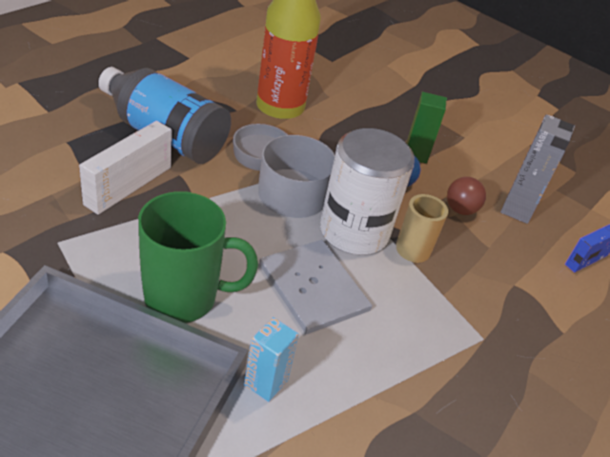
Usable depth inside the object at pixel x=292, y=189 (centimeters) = 5
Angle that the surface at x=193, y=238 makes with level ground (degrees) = 88
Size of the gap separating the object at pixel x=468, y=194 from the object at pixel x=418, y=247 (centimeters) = 6
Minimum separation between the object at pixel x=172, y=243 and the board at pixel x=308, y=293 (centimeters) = 4
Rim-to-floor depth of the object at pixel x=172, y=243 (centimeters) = 9
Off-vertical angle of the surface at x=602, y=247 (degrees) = 0
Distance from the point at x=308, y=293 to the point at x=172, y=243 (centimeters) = 13
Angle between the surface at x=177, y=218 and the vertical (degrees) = 1
